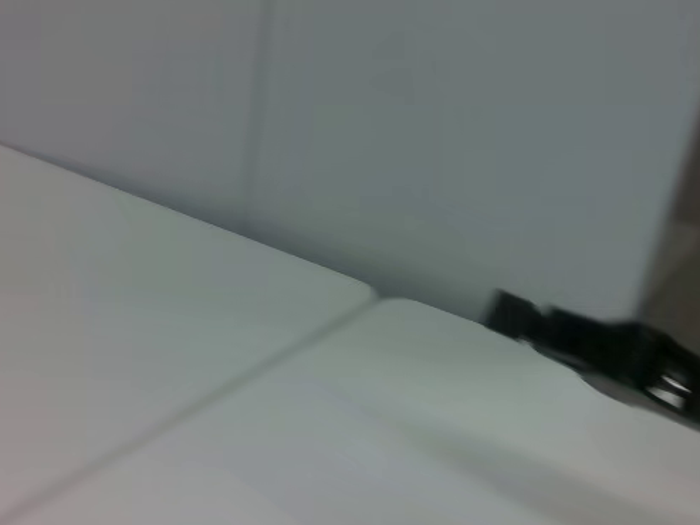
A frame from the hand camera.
**Question:** Work out how far the point at (219, 81) is from the camera's viewpoint. Use cm.
**Answer:** Along the camera's viewing axis, the point at (219, 81) is 81.7 centimetres out.

**Question:** As seen in the photo, which lies farther from the camera: the white tabletop near (145, 407) or the point at (398, 12)?
**Answer:** Of the pair the white tabletop near (145, 407) and the point at (398, 12), the one farther out is the point at (398, 12).

**Question:** how far away is the point at (51, 327) from the camera in this shot
Use cm.
**Answer:** In this image, the depth of the point at (51, 327) is roughly 64.3 centimetres.

**Question:** Camera-to-point at (273, 378) range, in cm?
**Answer:** Along the camera's viewing axis, the point at (273, 378) is 61.3 centimetres out.

**Question:** Please identify which of the point at (338, 400) and the point at (696, 287) is nearest the camera.
**Answer:** Comparing how far the point at (338, 400) and the point at (696, 287) are from the camera, the nearer is the point at (338, 400).

**Question:** From the point at (696, 287), how far is the white tabletop near (145, 407), in cm?
**Answer:** The direct distance between the point at (696, 287) and the white tabletop near (145, 407) works out to 199.6 centimetres.

